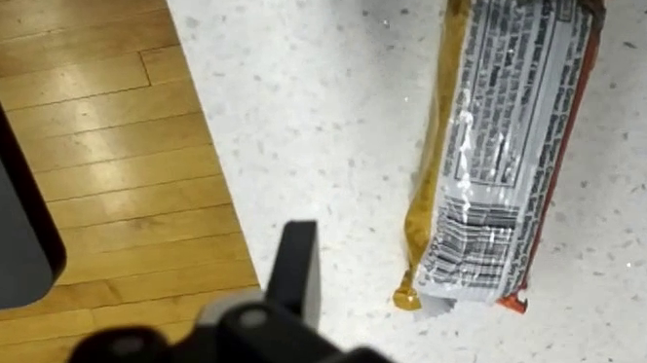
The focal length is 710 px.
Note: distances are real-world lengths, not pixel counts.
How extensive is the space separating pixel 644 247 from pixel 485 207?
7.2cm

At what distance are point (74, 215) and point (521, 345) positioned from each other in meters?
1.18

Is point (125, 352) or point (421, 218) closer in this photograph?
point (125, 352)

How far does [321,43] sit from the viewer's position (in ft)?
0.72

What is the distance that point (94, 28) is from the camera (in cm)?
115.3

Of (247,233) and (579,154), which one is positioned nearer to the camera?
(579,154)

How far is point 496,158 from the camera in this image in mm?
202

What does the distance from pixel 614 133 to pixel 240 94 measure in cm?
12.1

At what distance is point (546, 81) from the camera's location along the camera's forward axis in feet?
0.63

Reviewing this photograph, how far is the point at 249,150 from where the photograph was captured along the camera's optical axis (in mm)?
240

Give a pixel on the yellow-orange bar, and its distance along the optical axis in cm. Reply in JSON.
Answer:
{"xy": [502, 133], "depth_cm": 19.9}

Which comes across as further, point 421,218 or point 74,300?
point 74,300

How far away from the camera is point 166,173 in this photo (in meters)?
1.26

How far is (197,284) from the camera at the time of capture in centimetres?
137.0

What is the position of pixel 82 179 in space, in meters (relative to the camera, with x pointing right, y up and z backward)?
(-0.422, 0.004, -1.288)

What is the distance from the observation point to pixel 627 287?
0.816ft

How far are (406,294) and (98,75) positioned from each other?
1052mm

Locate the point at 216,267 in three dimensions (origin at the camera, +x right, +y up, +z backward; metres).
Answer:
(-0.196, -0.159, -1.345)
